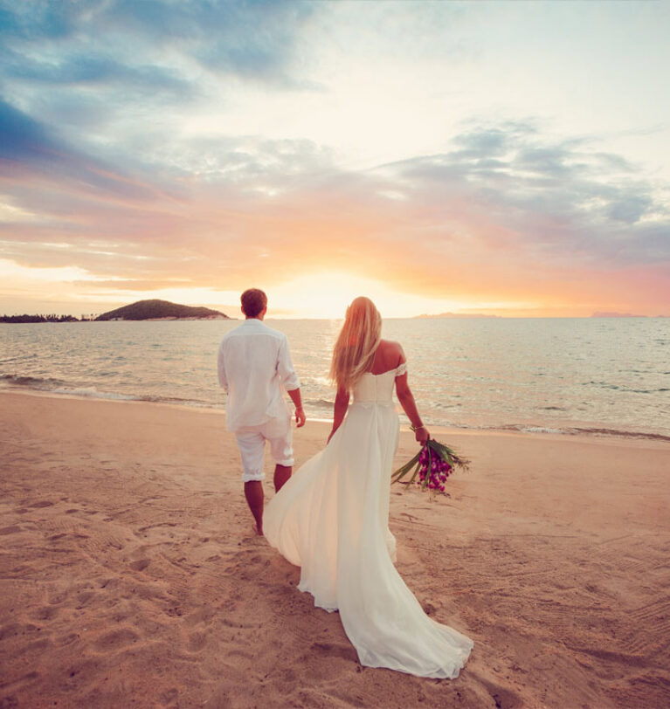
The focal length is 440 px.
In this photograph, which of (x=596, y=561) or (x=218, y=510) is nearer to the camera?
(x=596, y=561)

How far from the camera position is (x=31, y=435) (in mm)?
9227

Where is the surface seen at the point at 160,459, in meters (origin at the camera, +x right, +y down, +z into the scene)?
(-3.17, 1.91, 7.93)

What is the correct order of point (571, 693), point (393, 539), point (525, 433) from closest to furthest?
point (571, 693) < point (393, 539) < point (525, 433)

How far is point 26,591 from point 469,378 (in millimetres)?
25797

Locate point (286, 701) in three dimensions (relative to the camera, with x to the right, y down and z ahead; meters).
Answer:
(-0.30, 2.13, 2.68)

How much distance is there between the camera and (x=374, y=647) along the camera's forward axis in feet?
10.2

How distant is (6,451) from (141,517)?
4332mm

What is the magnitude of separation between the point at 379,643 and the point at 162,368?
95.2 ft

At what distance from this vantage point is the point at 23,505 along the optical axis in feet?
18.0

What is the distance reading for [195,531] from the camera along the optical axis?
5.04m

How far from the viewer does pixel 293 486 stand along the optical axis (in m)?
4.16

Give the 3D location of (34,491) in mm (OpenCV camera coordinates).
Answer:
(-4117, 1873, 5984)

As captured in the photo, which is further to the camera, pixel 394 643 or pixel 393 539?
pixel 393 539

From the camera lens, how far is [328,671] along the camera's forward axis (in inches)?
116

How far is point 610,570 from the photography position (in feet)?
14.5

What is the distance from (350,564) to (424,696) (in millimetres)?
971

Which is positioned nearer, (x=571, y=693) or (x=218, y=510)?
(x=571, y=693)

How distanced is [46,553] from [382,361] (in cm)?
380

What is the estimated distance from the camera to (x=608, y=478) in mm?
7715

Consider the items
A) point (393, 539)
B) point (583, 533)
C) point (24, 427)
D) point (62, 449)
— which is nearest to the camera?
point (393, 539)

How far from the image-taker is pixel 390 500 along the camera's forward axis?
20.6 ft

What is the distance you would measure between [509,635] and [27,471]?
7062 millimetres
